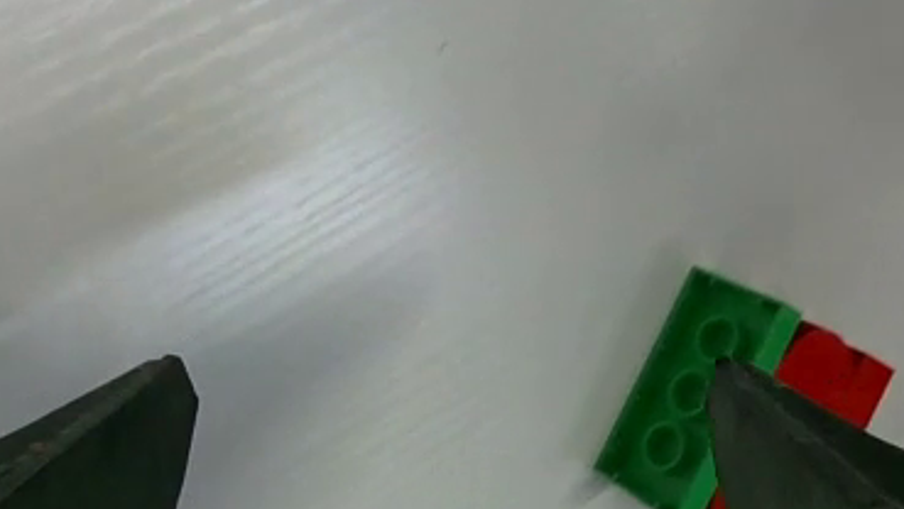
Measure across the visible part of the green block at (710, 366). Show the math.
Physical size ≈ 6.2 cm
Opposite edges: (643, 499), (749, 289)
Size in pixels = sqrt((749 - 643)^2 + (499 - 289)^2) = 235 px
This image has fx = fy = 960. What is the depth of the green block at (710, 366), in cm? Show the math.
Distance from the camera = focal length * physical size / size in pixels = 960 * 6.2 / 235 = 25.3 cm
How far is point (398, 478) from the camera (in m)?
0.225
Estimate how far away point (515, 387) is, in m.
0.238
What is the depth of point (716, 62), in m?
0.245
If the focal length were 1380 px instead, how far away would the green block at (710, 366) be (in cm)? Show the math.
Distance from the camera = focal length * physical size / size in pixels = 1380 * 6.2 / 235 = 36.4 cm
